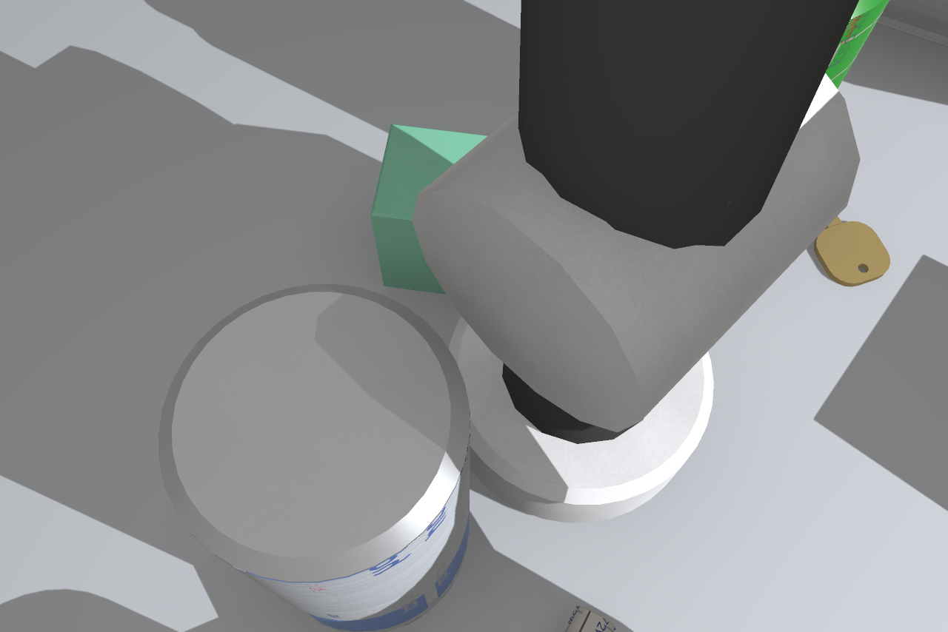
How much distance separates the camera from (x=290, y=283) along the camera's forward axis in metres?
0.332

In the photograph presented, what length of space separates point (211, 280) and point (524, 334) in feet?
0.594

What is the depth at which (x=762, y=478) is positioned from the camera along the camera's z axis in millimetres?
302

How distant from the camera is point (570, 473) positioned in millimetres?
266

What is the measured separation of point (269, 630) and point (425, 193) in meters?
0.171

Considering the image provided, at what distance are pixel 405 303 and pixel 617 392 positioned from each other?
16.6cm

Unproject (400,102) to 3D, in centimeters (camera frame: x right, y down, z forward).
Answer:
(-3.1, -9.0, 36.9)

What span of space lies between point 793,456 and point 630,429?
0.072 metres

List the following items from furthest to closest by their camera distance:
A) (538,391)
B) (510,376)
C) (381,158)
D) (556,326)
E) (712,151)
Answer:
1. (381,158)
2. (510,376)
3. (538,391)
4. (556,326)
5. (712,151)

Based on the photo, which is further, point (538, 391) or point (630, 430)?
point (630, 430)

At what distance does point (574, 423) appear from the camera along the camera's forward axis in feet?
0.836

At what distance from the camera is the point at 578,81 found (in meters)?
0.131

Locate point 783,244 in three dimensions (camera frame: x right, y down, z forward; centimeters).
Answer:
(6.3, -1.5, 17.8)

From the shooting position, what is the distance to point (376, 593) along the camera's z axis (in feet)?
0.665

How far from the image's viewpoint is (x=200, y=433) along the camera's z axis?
181 millimetres

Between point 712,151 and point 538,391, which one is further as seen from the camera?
point 538,391

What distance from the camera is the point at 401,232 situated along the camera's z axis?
0.292 metres
